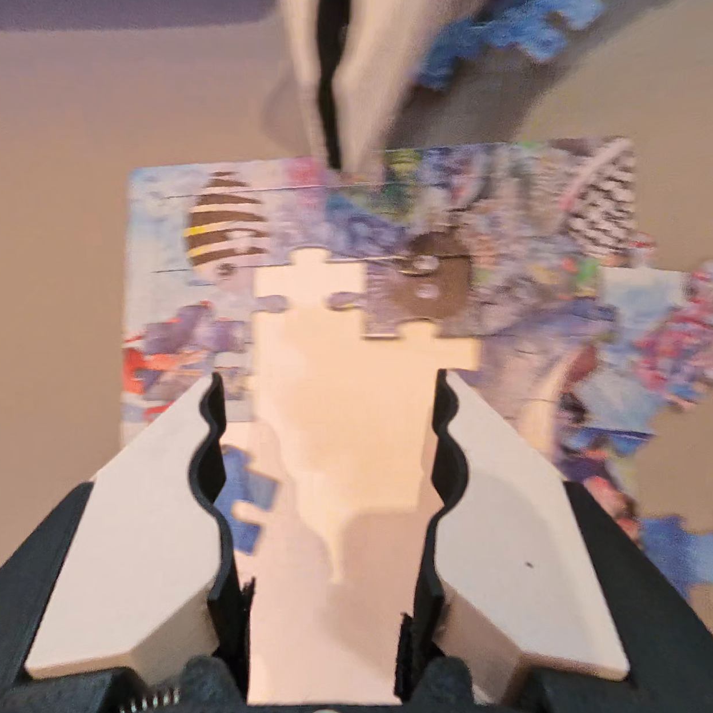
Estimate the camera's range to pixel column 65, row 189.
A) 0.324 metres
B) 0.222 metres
B
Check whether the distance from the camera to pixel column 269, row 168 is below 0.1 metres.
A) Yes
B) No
B
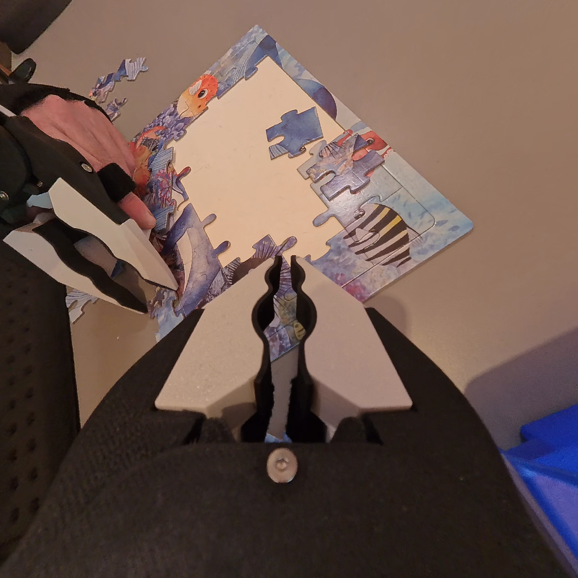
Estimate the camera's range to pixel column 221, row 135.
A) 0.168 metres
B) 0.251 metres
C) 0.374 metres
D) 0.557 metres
B
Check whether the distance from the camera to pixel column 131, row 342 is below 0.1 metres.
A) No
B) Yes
A
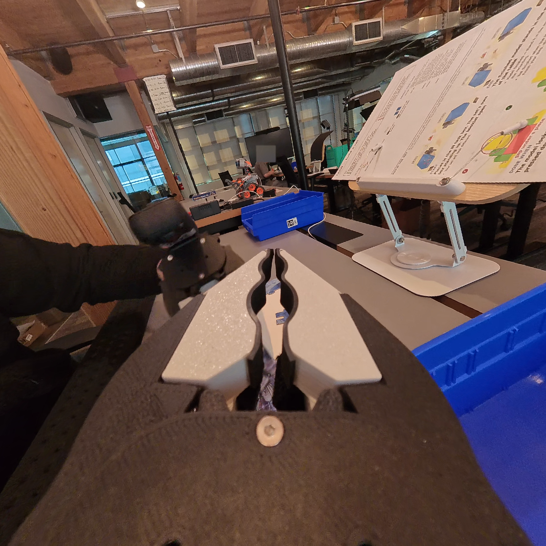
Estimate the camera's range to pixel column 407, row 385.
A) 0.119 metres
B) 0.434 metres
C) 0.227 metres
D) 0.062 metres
D
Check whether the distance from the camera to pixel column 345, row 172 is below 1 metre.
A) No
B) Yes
B
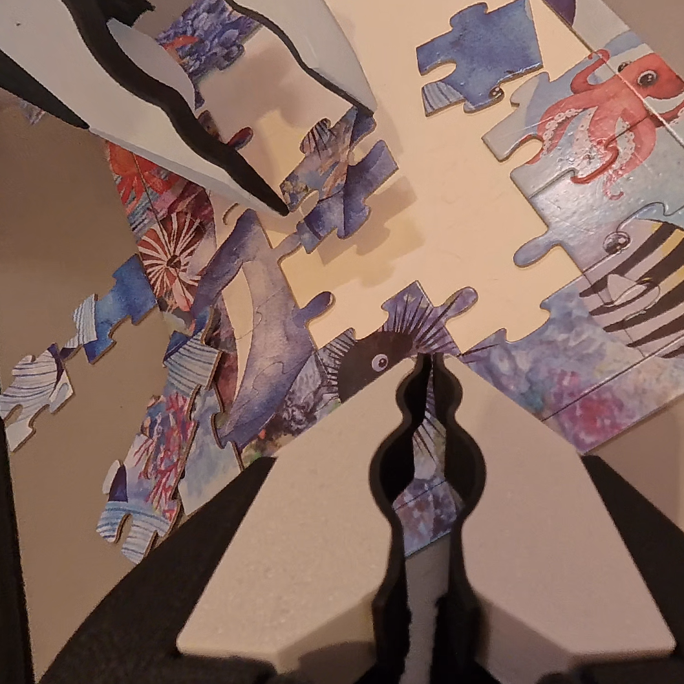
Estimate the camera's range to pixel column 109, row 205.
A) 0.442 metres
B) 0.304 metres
B
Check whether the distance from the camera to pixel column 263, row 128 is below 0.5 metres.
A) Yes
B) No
A
